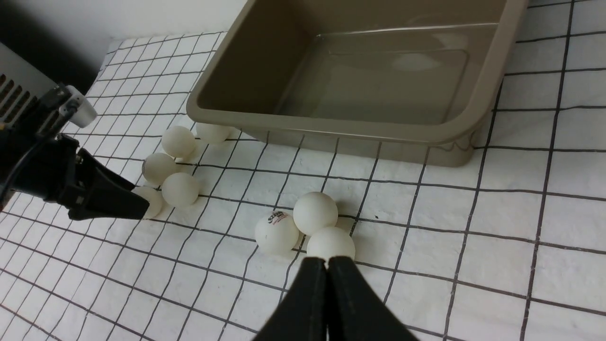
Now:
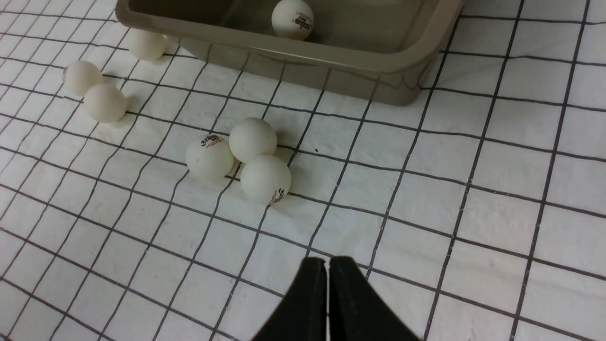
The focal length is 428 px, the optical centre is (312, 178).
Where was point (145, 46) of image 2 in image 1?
[211, 134]
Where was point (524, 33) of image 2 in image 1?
[573, 84]
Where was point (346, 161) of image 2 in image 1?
[407, 226]
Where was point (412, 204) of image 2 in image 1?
[480, 266]
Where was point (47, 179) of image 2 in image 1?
[131, 263]
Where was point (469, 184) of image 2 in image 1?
[538, 242]
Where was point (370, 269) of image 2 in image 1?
[445, 337]
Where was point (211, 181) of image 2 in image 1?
[279, 255]
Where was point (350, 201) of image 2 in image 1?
[416, 266]
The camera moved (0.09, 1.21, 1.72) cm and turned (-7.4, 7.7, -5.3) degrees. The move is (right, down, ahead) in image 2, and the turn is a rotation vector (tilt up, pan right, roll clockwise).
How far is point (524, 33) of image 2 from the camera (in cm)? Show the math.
Match in image 1: (573, 84)
Lens distortion: small
Corrected for the turn = (573, 84) rotated by (7.4, -7.7, 5.3) degrees = (516, 54)
Shift in y = 54 - 33 = 21 px
Pixels from centre = 54 - 178 = -124 px
Depth = (focal length * move down - pixels from centre * move ahead) / shift = (428 * 1.21 - (-124) * 1.72) / 21 = (517.88 - (-213.28)) / 21 = 731.16 / 21 = 34.8 cm
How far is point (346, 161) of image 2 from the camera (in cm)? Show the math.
Match in image 1: (407, 226)
Lens distortion: small
Corrected for the turn = (407, 226) rotated by (7.4, -7.7, 5.3) degrees = (345, 176)
Shift in y = 176 - 161 = 15 px
Pixels from centre = 176 - 178 = -2 px
Depth = (focal length * move down - pixels from centre * move ahead) / shift = (428 * 1.21 - (-2) * 1.72) / 15 = (517.88 - (-3.44)) / 15 = 521.32 / 15 = 34.8 cm
